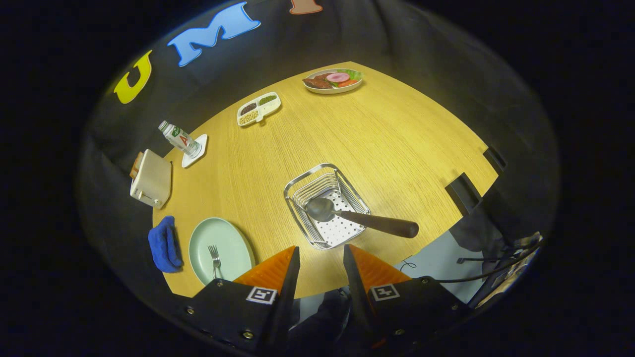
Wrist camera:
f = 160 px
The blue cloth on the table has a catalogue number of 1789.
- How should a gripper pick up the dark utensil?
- By its long handle
- What's the depth to the spoon at x=359, y=218, in millimeters?
- 134 millimeters
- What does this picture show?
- A gripper's view of a wooden table holding a wire basket with a dark utensil, plates, a divided dish, a bottle, a toaster and a blue cloth.
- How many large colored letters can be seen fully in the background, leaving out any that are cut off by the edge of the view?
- There are two letters fully in view.
- Can you tell how far the point at x=274, y=143 is from the camera, in millimeters?
- 361 millimeters
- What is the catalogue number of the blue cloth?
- 1789
